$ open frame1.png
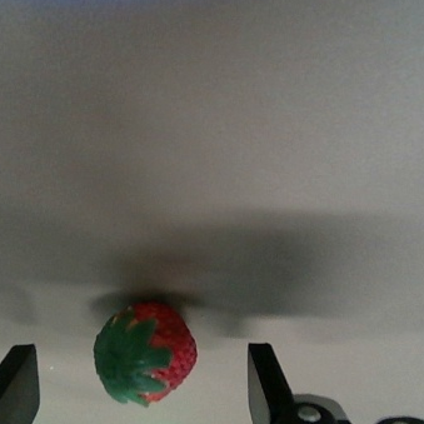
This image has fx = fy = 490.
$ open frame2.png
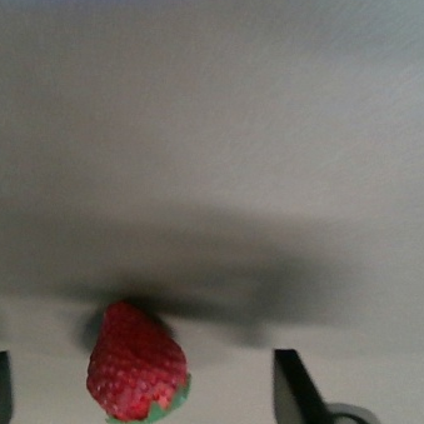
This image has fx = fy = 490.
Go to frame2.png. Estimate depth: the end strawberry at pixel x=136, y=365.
147 millimetres.

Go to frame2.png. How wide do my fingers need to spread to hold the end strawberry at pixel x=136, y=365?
31 millimetres.

